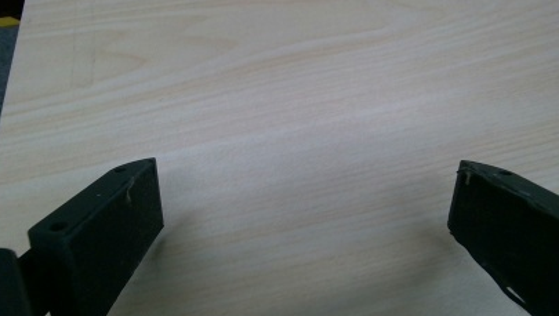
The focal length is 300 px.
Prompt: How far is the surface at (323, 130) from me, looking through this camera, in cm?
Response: About 12.6 centimeters

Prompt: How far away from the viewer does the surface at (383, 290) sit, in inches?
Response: About 3.9 inches

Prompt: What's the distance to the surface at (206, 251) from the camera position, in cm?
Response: About 10.5 centimeters

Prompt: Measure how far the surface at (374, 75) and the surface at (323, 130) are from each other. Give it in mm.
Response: About 39 millimeters

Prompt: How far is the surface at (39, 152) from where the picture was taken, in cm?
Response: About 12.1 centimeters

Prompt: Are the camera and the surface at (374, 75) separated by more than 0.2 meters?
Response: Nope

